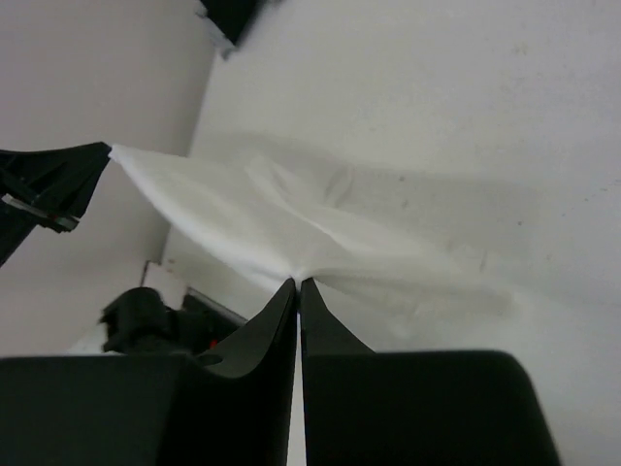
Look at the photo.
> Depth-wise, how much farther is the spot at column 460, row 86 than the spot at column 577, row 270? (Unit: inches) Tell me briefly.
It's 3.7 inches farther away.
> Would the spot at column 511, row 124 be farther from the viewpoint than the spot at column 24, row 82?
No.
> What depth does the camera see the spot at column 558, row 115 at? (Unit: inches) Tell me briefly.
Somewhere near 11.6 inches.
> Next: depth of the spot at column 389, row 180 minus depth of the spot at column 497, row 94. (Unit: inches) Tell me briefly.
About 2.7 inches further away.
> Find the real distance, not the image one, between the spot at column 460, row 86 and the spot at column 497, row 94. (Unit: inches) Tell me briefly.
Estimated: 1.6 inches.
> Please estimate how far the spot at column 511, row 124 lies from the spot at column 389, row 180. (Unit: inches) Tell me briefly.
approx 4.9 inches
